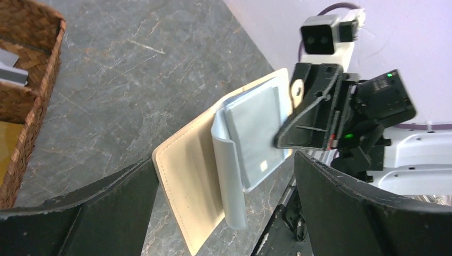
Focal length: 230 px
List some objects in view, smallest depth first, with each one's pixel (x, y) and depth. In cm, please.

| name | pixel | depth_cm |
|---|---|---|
| gray plastic object | [243, 130] | 19.3 |
| yellow object | [9, 132] | 23.4 |
| brown wicker basket | [33, 31] | 26.8 |

